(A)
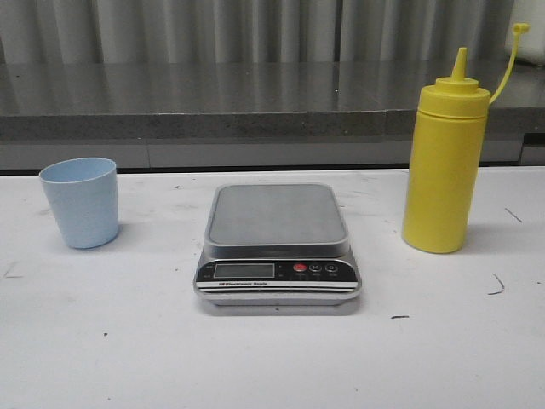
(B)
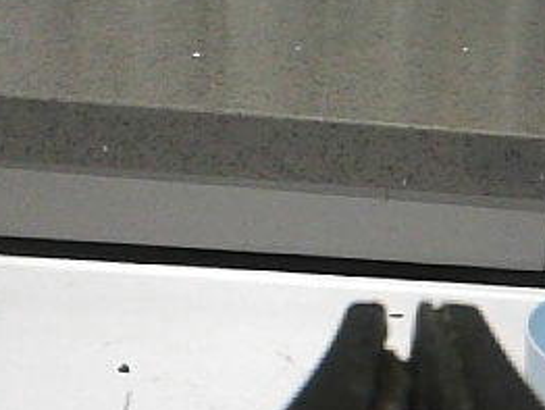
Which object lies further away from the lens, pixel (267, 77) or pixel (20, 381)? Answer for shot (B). pixel (267, 77)
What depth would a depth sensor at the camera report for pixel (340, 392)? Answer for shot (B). 10.1 cm
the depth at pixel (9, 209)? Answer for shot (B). 61.5 cm
